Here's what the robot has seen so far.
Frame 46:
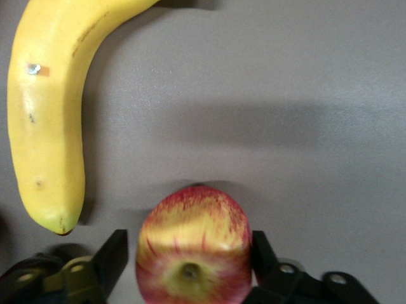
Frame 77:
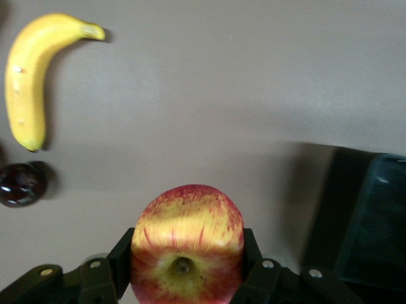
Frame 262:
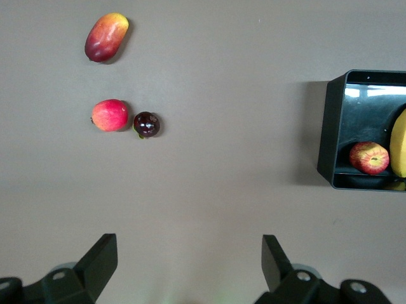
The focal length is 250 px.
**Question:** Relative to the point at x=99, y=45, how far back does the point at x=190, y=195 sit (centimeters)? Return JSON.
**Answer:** {"estimate_cm": 10.1}

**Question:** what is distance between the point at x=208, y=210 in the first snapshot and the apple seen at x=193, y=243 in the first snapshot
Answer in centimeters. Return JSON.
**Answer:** {"estimate_cm": 2.0}

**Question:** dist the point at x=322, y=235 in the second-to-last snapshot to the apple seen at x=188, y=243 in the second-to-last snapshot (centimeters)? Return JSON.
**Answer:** {"estimate_cm": 28.8}

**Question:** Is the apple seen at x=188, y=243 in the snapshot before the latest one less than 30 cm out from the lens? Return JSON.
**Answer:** {"estimate": true}

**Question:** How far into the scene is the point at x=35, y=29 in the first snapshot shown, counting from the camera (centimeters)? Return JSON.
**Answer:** {"estimate_cm": 13.0}

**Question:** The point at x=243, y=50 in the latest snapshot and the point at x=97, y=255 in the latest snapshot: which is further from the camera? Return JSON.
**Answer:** {"estimate": "point at x=243, y=50 in the latest snapshot"}

